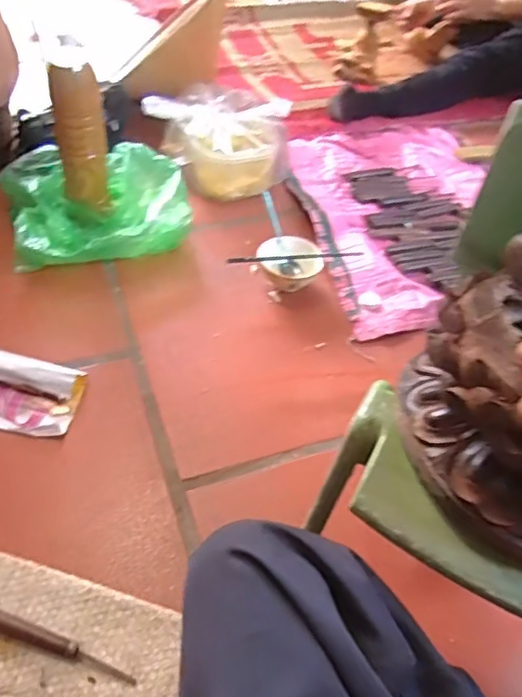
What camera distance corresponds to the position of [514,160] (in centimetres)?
51.5

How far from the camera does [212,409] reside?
0.855 meters

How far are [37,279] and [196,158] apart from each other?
369 millimetres

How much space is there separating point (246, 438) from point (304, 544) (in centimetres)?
34.1

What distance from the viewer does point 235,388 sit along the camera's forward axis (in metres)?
0.885

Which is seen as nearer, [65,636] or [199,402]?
[65,636]

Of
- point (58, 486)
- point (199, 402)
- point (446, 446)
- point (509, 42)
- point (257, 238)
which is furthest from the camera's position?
point (509, 42)

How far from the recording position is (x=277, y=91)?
144.5 cm

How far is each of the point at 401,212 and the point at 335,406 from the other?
1.580 feet

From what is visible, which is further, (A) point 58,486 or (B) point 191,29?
(B) point 191,29

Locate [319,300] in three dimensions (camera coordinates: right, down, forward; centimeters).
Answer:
(9.8, -8.0, 100.3)

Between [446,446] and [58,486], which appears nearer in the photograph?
[446,446]

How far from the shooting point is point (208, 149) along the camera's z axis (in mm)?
1089

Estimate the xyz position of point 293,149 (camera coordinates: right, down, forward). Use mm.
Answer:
(68, -414, 1251)

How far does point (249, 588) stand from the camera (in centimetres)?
45.9

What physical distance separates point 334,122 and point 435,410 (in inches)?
39.08

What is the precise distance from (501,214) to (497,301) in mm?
98

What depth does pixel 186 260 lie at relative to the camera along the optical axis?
1055 mm

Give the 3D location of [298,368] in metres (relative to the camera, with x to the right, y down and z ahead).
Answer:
(0.058, 0.030, 0.914)

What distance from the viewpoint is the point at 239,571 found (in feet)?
1.535

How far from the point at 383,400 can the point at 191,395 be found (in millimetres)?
377

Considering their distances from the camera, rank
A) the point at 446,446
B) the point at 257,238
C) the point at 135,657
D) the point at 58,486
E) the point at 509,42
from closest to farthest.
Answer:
the point at 446,446 < the point at 135,657 < the point at 58,486 < the point at 257,238 < the point at 509,42

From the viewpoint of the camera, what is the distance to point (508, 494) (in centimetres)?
45.5
